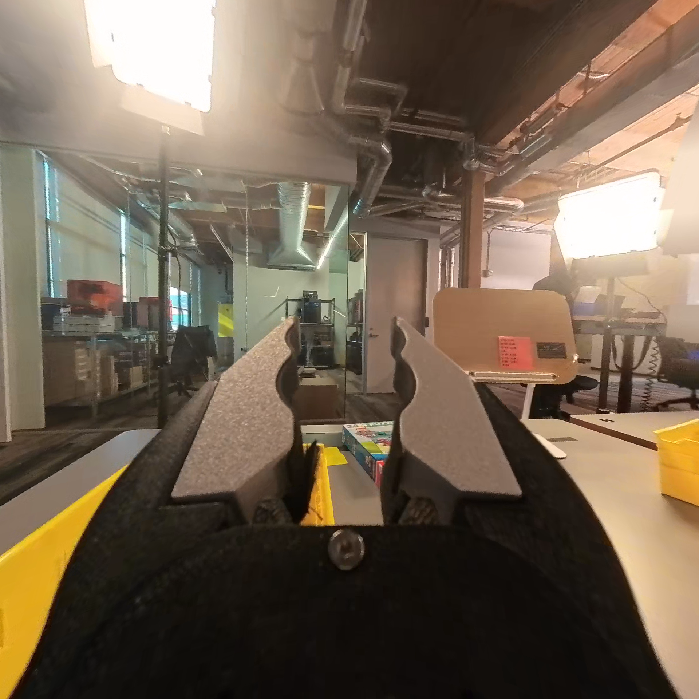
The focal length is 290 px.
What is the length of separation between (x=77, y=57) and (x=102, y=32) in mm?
2751

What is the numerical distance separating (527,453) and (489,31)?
3276mm

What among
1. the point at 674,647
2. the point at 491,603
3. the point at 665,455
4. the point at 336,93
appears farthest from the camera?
the point at 336,93

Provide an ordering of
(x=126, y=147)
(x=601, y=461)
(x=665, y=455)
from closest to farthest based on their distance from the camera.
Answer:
(x=665, y=455) < (x=601, y=461) < (x=126, y=147)

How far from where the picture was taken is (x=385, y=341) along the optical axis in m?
4.527

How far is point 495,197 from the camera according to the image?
11.522 ft

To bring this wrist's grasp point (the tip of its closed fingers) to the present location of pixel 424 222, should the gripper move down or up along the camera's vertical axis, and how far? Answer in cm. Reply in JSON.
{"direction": "up", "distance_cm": 189.6}

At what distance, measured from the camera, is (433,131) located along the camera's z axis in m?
2.775

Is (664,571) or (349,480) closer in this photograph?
(664,571)

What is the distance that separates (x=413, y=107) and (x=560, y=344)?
312.4cm

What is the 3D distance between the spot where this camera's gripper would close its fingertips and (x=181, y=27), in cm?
97.2

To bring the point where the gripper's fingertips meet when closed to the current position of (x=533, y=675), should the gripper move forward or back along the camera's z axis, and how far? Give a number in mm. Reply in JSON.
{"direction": "back", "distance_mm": 114}

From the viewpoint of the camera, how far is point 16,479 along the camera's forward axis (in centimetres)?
175.8

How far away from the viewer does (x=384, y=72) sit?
2.472 m

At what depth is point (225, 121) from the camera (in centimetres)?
262.3

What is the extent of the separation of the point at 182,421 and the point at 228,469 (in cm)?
2.2

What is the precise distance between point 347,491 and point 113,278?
18.423 feet

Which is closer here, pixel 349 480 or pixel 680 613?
pixel 680 613

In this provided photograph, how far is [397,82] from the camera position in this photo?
2570 mm

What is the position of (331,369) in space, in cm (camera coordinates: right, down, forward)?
(-30.5, 34.2, 495.7)

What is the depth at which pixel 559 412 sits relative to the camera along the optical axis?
2890 millimetres

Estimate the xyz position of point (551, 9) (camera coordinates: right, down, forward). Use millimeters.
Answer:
(1359, -2294, 1977)

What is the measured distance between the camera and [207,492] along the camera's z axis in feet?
0.205

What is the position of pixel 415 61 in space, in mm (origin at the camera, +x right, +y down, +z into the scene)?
(537, -2327, 2372)

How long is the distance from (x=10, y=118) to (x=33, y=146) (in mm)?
204

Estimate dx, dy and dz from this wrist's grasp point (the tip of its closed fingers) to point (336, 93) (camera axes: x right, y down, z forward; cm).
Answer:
(-10.2, -200.4, 216.0)
